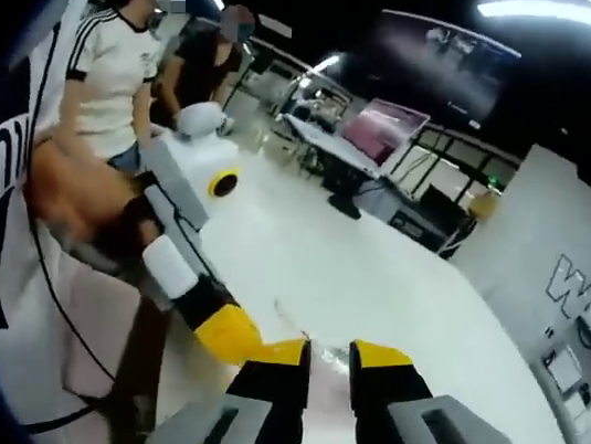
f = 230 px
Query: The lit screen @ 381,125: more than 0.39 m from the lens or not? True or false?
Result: true
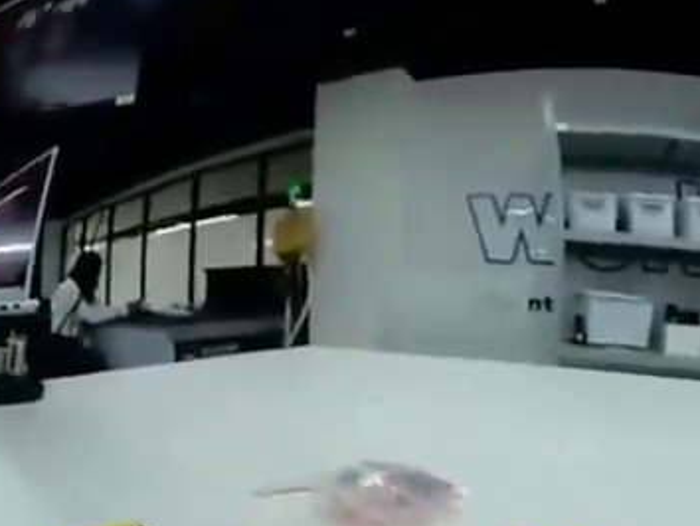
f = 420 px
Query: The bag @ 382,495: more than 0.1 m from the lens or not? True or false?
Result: true
